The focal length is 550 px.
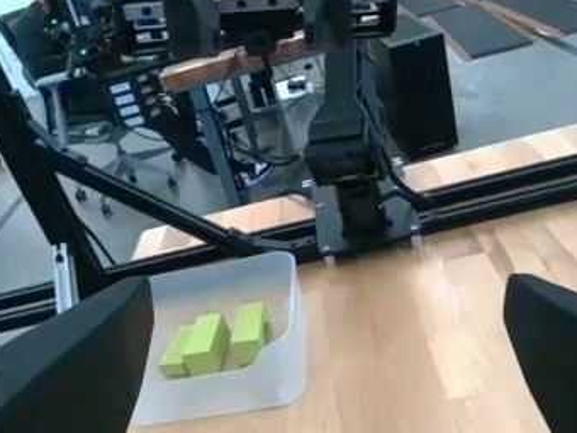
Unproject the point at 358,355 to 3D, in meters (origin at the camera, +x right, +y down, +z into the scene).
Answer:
(0.068, 0.134, 0.528)

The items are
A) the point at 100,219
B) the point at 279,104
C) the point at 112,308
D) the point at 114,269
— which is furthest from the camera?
the point at 279,104

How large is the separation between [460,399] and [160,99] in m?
1.732

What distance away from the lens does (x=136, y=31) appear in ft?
1.179

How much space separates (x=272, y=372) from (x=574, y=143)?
53.7cm

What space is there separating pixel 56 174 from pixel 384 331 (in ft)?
1.336

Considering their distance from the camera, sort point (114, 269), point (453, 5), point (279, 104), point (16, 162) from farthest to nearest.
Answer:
1. point (453, 5)
2. point (279, 104)
3. point (114, 269)
4. point (16, 162)

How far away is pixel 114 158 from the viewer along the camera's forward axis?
314.4cm

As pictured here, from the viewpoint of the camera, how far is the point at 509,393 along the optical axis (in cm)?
44.9

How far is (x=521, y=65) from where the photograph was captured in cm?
328.5

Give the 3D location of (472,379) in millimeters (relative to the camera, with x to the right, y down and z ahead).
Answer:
(159, 141, 471)

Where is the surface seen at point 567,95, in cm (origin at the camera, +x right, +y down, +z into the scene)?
(145.0, -62.7, 278.8)

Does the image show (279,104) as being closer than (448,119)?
No

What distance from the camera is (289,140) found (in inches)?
108.97

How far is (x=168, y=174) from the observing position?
280.7 centimetres

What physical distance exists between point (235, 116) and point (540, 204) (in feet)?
8.316

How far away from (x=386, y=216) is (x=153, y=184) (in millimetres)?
2295

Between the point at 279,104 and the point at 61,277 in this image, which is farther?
the point at 279,104

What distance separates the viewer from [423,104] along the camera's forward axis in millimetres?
2470

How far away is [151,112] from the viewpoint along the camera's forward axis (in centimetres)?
199.7

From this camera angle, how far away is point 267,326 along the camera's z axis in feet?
1.866

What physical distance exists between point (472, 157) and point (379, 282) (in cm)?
29.0

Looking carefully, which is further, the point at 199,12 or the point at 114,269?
the point at 114,269
